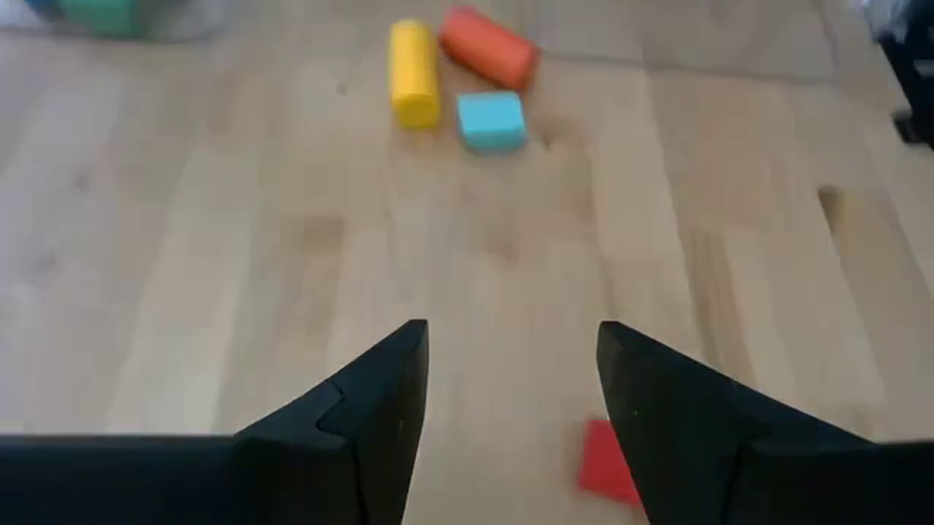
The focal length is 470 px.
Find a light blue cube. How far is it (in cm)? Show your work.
Pixel: (491, 120)
Edge pixels: (458, 123), (526, 123)
Size in the image = 526 − 458 = 68 px
True size ≈ 3.9 cm
Depth = focal length × true size ÷ size in the image = 470 × 3.9 ÷ 68 = 27.0 cm
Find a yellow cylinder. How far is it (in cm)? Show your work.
Pixel: (413, 72)
Edge pixels: (389, 76), (438, 72)
Size in the image = √((438 − 389)² + (76 − 72)²) = 49 px
True size ≈ 2.9 cm
Depth = focal length × true size ÷ size in the image = 470 × 2.9 ÷ 49 = 27.8 cm
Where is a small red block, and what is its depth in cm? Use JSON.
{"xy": [601, 465], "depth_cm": 19.7}
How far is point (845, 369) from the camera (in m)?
0.242
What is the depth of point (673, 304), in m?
0.252
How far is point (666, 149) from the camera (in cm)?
29.5
